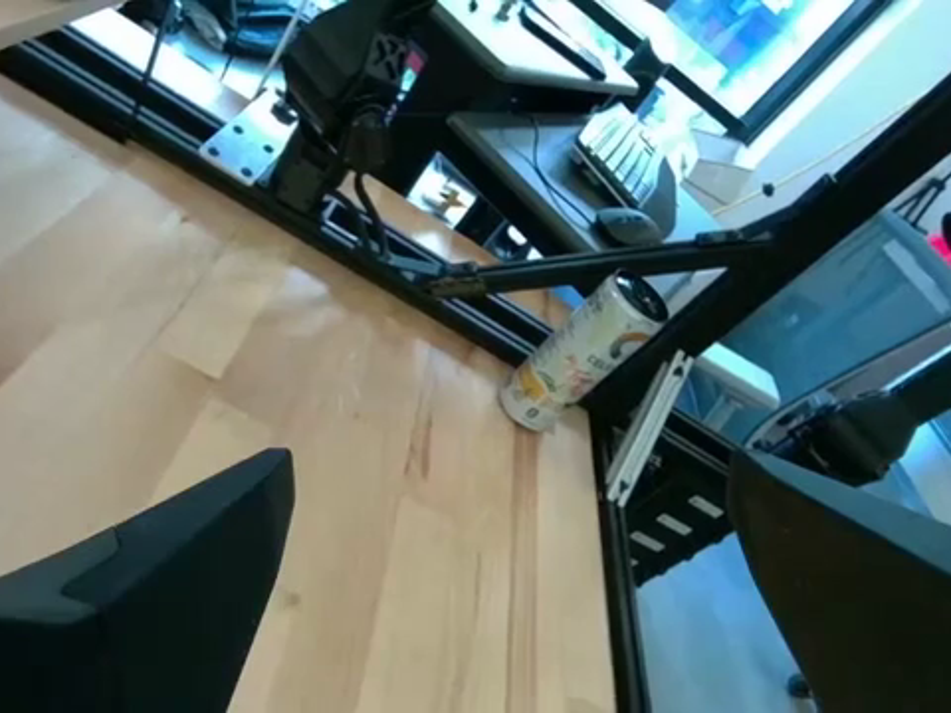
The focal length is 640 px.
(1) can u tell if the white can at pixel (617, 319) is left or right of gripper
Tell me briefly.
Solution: Easy: right.
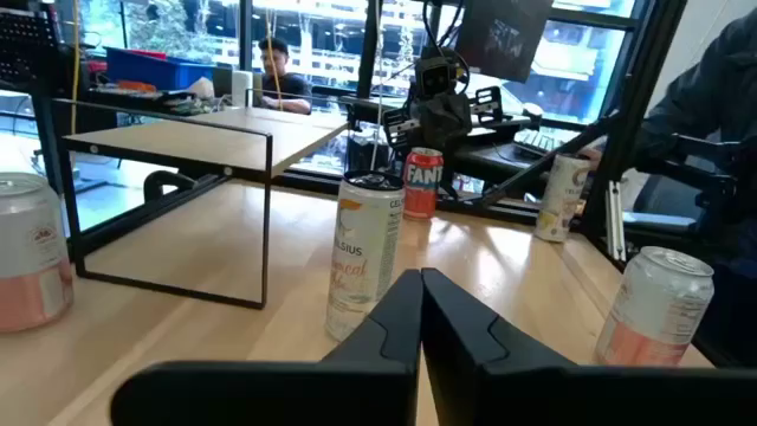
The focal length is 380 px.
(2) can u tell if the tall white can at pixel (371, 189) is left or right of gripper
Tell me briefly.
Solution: Easy: left.
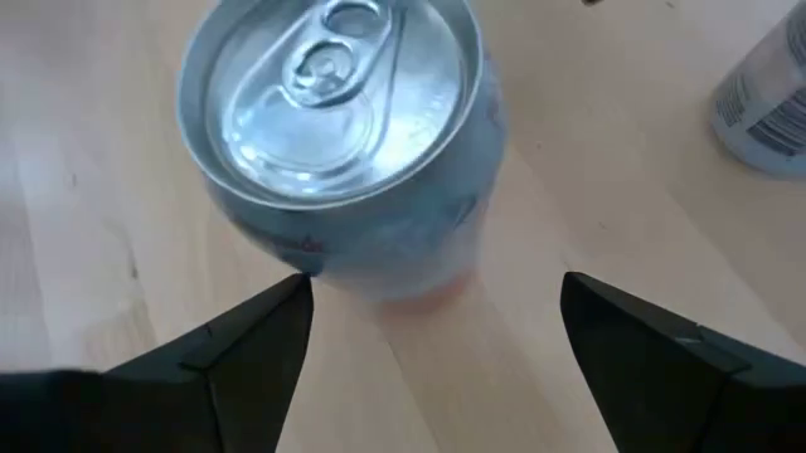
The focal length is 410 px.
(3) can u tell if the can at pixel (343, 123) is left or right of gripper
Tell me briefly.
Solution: Easy: left.
